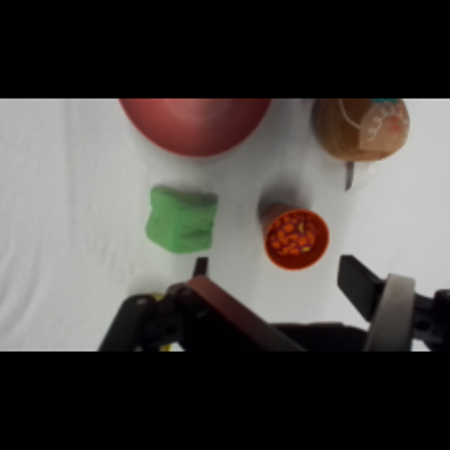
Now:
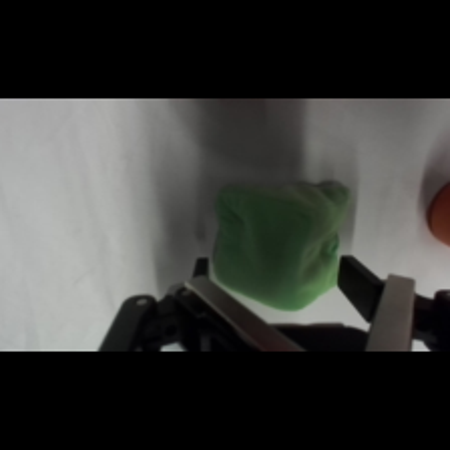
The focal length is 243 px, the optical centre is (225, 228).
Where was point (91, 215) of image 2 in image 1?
[84, 187]
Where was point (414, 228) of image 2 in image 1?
[254, 225]
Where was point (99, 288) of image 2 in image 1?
[80, 227]
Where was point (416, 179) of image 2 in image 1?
[254, 200]
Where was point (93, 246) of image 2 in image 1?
[82, 203]
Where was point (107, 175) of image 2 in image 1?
[96, 169]
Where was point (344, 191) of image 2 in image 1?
[214, 199]
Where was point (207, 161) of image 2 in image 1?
[149, 171]
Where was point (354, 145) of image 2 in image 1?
[223, 177]
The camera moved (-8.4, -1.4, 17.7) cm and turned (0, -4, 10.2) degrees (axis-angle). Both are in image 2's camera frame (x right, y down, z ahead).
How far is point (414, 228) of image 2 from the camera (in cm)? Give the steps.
In image 1: (254, 225)
Lens distortion: small
With the camera's turn undone = (254, 225) rotated by (0, 4, -10.2) degrees = (270, 218)
Disparity in x = 270 - 414 = -144 px
Pixels from centre = 270 - 225 = 45 px
Depth = (focal length * move right - pixels from centre * move ahead) / disparity = (243 * (-8.4) - 45 * 17.7) / (-144) = (-2041.2 - 796.5) / (-144) = -2837.7 / (-144) = 19.7 cm
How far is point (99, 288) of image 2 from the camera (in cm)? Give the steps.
In image 1: (80, 227)
Lens distortion: small
With the camera's turn undone = (80, 227) rotated by (0, 4, -10.2) degrees = (104, 250)
Disparity in y = 250 - 288 = -38 px
Pixels from centre = 250 - 228 = 22 px
Depth = (focal length * move down - pixels from centre * move ahead) / disparity = (243 * (-1.4) - 22 * 17.7) / (-38) = (-340.2 - 389.4) / (-38) = -729.6 / (-38) = 19.2 cm
